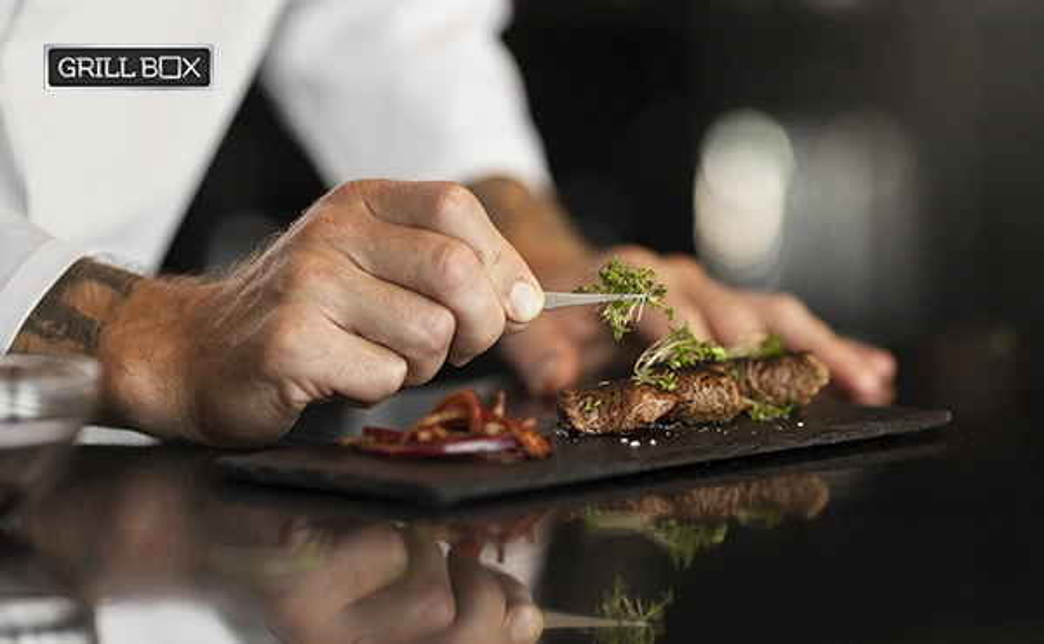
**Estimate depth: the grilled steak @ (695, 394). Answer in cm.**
81.2 cm

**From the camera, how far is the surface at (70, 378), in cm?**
62.2 cm

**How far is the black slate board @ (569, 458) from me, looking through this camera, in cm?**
73.3 cm

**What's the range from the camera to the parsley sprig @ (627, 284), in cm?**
81.3 cm

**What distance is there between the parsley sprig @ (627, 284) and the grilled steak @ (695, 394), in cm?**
5.1 cm

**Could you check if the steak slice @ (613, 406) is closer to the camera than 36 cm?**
No

